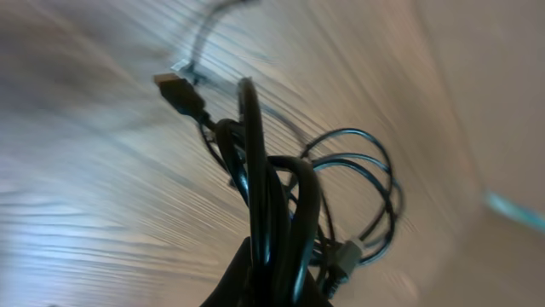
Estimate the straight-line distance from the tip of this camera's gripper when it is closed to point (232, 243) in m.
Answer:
0.37

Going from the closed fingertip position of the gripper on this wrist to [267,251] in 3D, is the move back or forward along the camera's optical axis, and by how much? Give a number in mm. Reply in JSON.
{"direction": "back", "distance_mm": 23}

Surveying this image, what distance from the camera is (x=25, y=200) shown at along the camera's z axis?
0.28 metres

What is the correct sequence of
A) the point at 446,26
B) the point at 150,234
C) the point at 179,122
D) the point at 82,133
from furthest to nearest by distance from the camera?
1. the point at 446,26
2. the point at 150,234
3. the point at 179,122
4. the point at 82,133

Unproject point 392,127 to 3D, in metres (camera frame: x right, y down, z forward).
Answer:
(0.230, -0.051, 0.535)

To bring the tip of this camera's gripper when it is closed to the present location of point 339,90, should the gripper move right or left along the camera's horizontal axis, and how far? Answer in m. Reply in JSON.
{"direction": "right", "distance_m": 0.105}

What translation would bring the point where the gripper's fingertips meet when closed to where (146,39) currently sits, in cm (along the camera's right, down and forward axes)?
(-13.1, -15.3, 19.2)

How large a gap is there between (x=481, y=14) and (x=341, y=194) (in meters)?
0.36

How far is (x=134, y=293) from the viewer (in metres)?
0.38

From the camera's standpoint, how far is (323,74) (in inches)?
16.23

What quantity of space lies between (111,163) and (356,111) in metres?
0.37

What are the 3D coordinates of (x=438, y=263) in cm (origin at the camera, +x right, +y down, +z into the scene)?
(53.3, 35.3, 88.8)

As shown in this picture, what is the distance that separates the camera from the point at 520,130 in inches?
21.89

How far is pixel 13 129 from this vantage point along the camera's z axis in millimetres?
260

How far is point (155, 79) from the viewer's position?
0.999 ft

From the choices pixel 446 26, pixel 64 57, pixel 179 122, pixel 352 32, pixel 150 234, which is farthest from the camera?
pixel 446 26

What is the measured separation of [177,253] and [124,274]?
7.0cm

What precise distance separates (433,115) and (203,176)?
1.648 feet

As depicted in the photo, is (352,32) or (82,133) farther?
(352,32)

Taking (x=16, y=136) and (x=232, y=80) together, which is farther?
(x=232, y=80)

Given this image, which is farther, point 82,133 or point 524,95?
point 524,95

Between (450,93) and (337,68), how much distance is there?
0.33 meters

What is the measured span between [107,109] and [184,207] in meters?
0.16

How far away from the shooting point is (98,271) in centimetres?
34.9

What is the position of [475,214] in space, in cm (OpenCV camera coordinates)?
(66.3, 19.8, 89.9)

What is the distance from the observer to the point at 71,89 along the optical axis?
27.1 centimetres

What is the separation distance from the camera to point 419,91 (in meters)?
0.54
